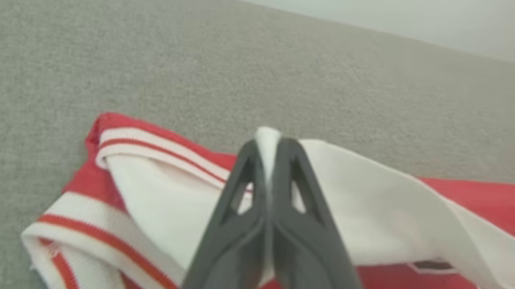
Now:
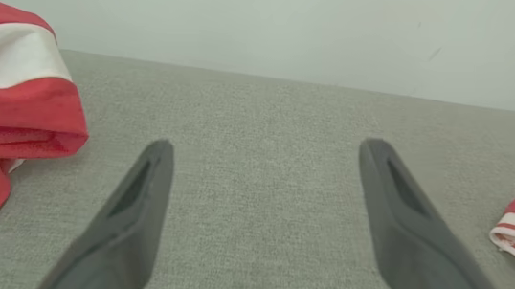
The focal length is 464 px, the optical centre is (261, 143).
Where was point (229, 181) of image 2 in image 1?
out of view
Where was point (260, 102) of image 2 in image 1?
out of view
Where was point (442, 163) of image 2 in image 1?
[256, 107]
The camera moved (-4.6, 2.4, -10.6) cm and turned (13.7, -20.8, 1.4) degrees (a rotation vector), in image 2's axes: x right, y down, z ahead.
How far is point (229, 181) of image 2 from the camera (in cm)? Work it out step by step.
Match in image 1: out of view, so can't triangulate
Depth ≈ 28.6 cm
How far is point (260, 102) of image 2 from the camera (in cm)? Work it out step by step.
Match in image 1: out of view, so can't triangulate
Depth ≈ 38.7 cm
